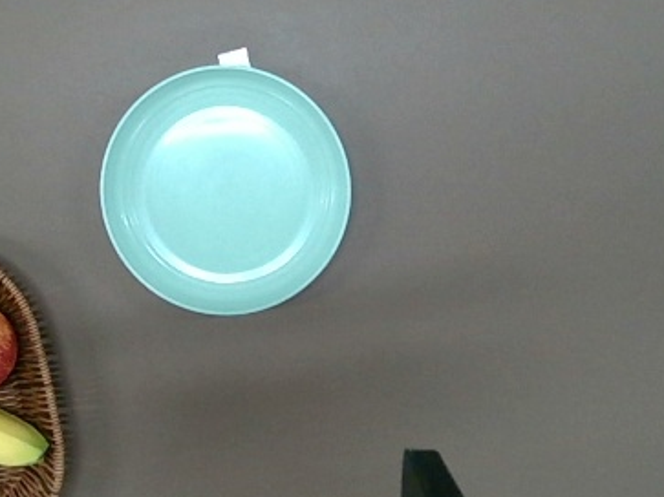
Measured from the fingertips, the pale mint-green plate @ x=224, y=178 is 16.5 inches away.
